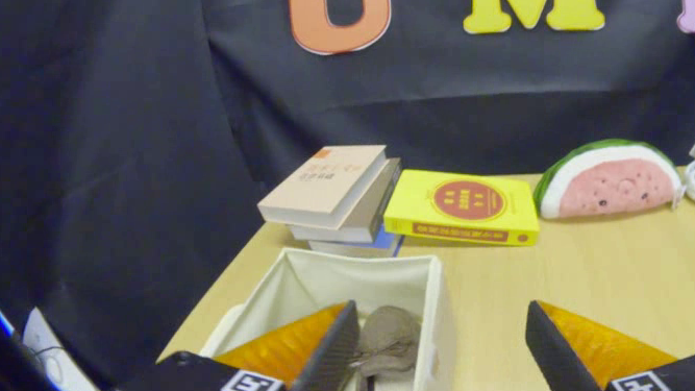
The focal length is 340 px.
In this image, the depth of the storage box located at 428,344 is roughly 9.2 inches.
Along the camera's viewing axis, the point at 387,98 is 33.7 inches out.
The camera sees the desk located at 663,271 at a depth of 12.8 inches.
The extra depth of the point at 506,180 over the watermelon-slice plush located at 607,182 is 6.4 inches.
